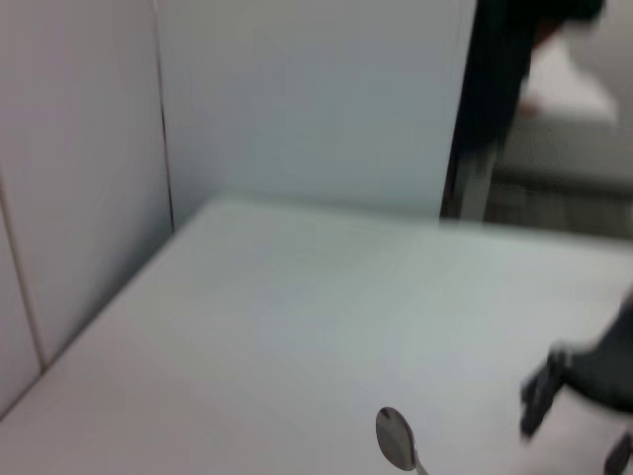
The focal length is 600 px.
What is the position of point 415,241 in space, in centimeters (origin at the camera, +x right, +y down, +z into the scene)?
(12.4, 0.2, 70.4)

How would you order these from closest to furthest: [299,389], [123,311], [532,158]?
[299,389]
[123,311]
[532,158]

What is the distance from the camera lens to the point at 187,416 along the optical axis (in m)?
0.48

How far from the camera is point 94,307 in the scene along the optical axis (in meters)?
0.62

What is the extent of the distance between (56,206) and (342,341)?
0.28 metres

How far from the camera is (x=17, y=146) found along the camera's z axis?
0.47 m

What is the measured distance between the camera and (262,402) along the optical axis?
0.49 meters

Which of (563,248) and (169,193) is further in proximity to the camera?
(169,193)

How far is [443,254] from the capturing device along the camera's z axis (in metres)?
0.68

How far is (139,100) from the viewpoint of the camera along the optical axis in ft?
2.25

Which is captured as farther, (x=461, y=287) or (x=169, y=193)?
(x=169, y=193)

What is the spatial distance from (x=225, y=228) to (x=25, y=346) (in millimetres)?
281

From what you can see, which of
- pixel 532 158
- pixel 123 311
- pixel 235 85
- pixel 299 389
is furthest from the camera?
pixel 532 158

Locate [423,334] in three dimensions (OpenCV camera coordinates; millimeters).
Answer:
(106, 88, 562)

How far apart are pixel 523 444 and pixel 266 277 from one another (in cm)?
30.0

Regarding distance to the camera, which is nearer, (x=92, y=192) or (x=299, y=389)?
(x=299, y=389)

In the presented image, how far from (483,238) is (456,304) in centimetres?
14.0

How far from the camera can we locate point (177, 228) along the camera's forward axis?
2.784 feet

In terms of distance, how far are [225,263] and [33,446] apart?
10.61 inches

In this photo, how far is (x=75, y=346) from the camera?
55.0 cm

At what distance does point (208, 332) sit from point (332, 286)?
0.14 meters

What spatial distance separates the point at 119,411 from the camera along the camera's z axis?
48.6 cm

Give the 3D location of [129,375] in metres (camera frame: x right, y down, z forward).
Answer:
(-0.154, 0.116, 0.518)
